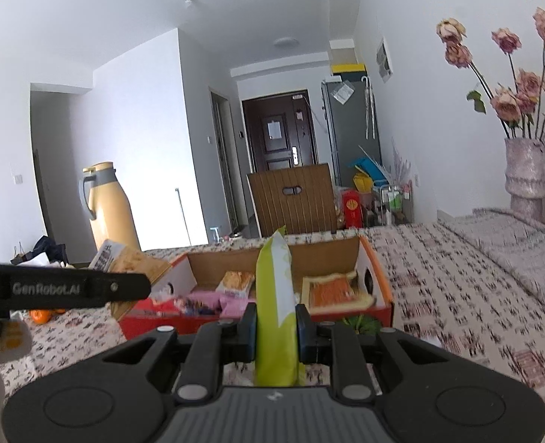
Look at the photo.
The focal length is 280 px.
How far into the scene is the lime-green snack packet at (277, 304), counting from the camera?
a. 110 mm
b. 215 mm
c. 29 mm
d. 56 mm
a
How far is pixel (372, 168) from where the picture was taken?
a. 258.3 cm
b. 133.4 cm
a
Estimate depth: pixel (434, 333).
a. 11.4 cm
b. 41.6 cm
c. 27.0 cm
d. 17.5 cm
c
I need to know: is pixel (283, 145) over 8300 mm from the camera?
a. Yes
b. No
b
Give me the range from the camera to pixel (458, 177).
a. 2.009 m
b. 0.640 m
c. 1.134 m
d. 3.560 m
c
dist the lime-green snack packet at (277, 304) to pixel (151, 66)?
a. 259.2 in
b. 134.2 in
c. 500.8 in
b
